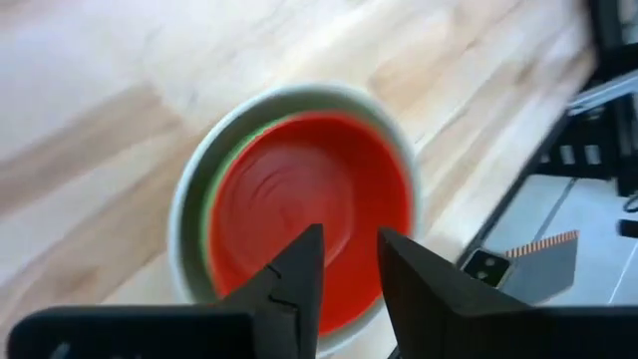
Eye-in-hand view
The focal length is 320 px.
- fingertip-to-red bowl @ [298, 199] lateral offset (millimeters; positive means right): -25
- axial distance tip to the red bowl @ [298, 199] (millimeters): 96
